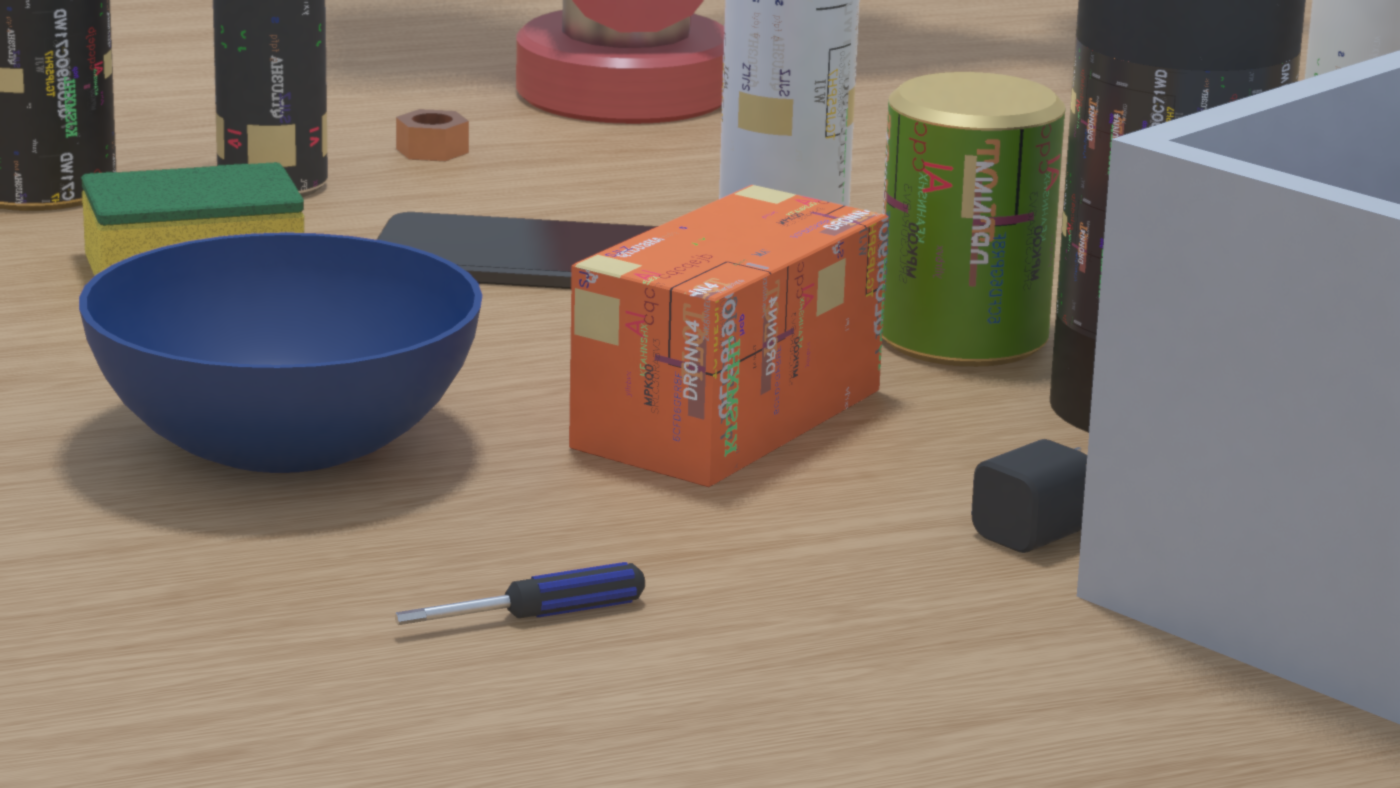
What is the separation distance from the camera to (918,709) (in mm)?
1080

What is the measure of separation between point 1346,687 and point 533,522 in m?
0.31

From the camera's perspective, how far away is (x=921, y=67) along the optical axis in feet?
5.96

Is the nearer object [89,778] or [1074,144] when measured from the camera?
[89,778]

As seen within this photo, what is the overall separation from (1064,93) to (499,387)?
541mm

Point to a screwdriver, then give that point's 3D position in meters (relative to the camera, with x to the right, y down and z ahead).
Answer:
(548, 594), at (-0.052, 0.069, 1.132)

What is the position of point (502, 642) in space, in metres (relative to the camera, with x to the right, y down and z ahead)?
(-0.068, 0.085, 1.119)

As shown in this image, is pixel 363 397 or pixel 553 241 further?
pixel 553 241

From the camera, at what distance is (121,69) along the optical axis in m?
1.77

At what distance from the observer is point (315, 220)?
1.54m

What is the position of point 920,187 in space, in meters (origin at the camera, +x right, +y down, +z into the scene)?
(0.091, -0.086, 1.356)

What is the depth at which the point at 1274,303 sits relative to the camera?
107.4 centimetres

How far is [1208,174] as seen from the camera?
108.1cm

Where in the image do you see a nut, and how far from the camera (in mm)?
(432, 135), 1624 mm

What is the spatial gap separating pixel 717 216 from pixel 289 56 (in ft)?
1.02

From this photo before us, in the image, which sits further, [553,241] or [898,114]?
[553,241]

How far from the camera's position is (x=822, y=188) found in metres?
1.50

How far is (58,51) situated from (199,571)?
0.43 m

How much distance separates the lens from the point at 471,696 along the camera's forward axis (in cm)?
108.0
